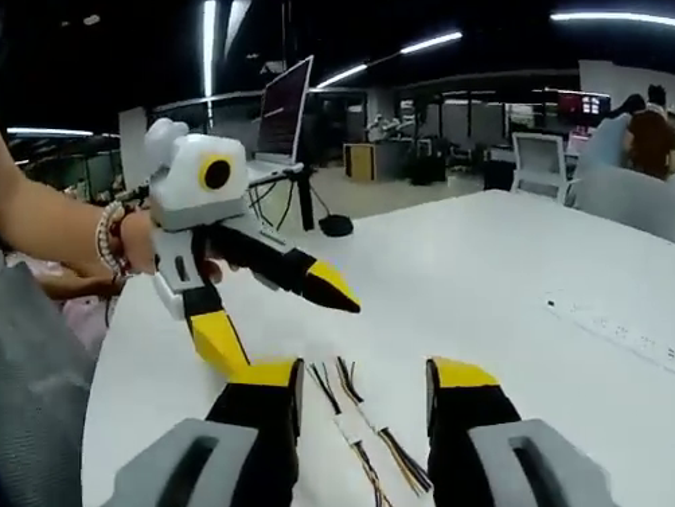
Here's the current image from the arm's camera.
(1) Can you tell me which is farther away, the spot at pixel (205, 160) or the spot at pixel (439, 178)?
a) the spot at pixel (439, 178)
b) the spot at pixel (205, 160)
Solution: a
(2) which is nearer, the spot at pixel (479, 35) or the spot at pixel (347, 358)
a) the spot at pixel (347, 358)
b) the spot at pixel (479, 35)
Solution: a
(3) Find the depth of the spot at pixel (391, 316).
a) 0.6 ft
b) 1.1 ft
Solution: b
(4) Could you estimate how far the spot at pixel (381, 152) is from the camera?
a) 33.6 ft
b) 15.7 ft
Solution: b
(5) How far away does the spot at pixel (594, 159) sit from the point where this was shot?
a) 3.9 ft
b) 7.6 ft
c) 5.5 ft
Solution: c
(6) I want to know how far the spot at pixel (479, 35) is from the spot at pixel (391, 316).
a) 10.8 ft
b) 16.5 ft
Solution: b
